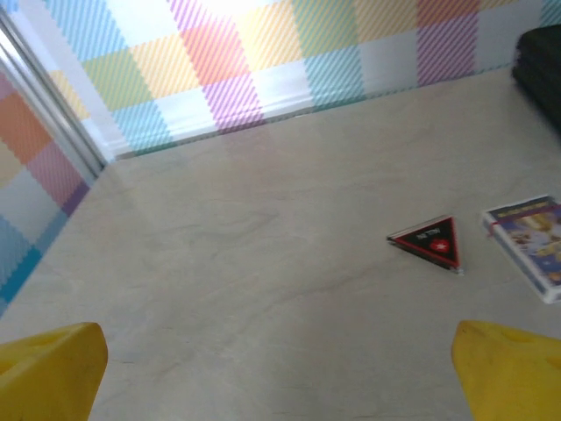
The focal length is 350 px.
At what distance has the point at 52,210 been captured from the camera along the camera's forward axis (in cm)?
55.8

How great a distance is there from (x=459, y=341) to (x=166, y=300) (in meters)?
0.298

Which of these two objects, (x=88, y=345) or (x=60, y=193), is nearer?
(x=88, y=345)

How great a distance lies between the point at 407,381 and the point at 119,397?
8.70 inches

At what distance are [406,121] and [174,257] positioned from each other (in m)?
0.354

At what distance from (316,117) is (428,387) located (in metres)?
0.425

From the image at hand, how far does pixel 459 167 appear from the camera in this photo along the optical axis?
14.71 inches

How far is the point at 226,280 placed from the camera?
339 mm

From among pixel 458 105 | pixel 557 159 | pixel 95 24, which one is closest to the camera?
pixel 557 159

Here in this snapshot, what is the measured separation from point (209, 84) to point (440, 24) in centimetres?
36.8

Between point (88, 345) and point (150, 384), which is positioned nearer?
point (88, 345)

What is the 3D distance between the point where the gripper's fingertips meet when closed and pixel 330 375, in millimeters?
176

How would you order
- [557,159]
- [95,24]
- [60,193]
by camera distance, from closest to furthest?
[557,159] < [95,24] < [60,193]

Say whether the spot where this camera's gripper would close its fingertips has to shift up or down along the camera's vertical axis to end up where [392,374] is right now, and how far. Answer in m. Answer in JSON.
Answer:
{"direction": "down", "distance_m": 0.077}

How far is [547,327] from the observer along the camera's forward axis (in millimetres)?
231

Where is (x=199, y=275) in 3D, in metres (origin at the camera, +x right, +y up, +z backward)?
(-0.078, -0.066, -0.353)

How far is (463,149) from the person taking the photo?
395 millimetres

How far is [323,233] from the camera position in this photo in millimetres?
353

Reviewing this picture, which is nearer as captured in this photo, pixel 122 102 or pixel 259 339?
pixel 259 339

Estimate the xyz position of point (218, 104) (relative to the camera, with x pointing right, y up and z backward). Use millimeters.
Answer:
(-98, 185, -594)

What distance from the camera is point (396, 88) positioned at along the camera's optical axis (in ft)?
1.869

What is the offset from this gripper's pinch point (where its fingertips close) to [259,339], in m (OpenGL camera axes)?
(-0.014, -0.069, -0.188)

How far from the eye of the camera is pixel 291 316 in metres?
0.290

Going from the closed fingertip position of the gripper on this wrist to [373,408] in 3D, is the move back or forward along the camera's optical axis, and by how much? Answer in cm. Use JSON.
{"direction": "forward", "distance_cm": 12.9}

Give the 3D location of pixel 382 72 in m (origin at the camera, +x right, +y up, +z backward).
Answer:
(0.173, 0.226, -0.554)

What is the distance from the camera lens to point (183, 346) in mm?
295

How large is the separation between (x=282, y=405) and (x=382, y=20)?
0.523 m
